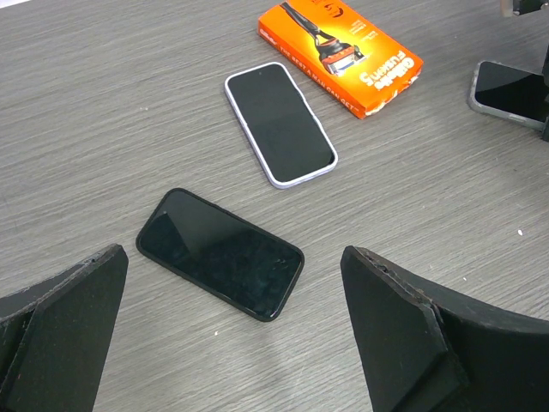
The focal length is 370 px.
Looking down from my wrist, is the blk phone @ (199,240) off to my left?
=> Yes
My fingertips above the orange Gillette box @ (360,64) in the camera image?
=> No
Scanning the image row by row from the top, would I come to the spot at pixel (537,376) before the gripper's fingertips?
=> No
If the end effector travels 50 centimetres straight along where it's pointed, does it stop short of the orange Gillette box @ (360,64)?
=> No
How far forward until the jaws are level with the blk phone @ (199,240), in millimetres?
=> ~120 millimetres
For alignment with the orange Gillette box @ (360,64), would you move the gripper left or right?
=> Right
